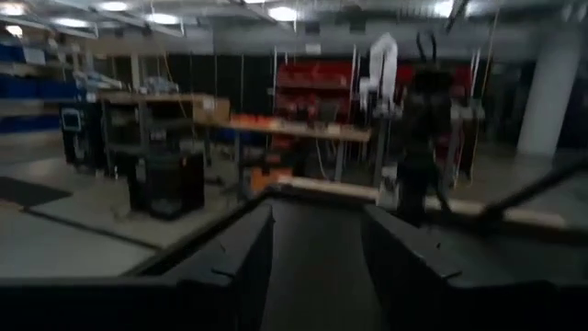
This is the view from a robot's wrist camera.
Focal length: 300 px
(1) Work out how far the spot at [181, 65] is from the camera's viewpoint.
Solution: 4.694 meters.
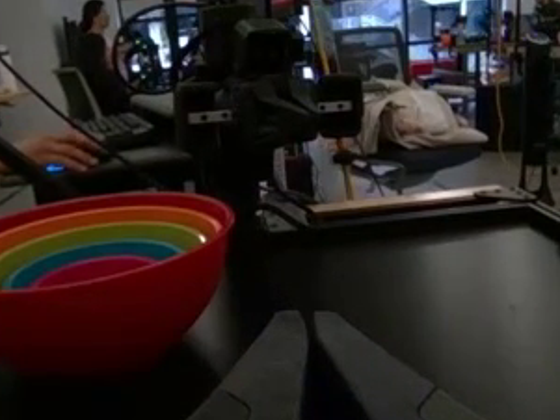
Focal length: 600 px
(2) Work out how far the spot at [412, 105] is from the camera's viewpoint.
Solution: 2.751 meters.
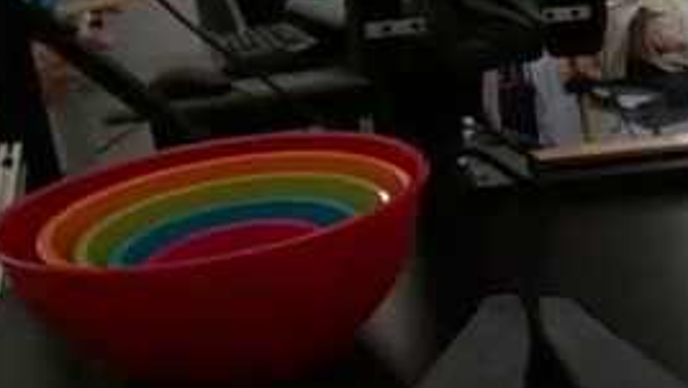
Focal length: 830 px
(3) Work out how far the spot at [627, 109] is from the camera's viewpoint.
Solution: 2.425 meters.
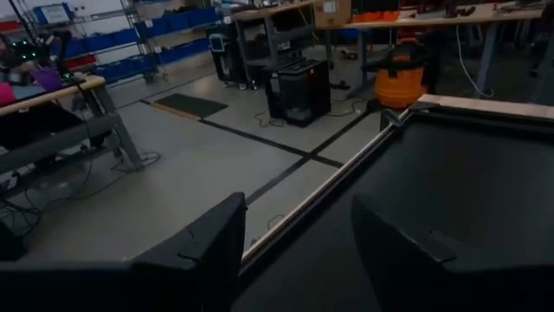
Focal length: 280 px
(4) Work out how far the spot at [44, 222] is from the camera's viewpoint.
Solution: 2.073 meters.
